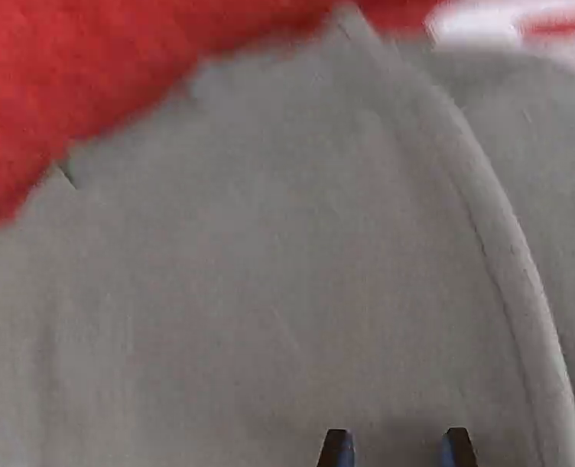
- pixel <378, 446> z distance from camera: 13.3 cm
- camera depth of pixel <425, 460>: 12.4 cm
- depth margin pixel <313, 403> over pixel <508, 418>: 3.3 cm
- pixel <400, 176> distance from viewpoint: 16.5 cm
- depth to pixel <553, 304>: 12.4 cm
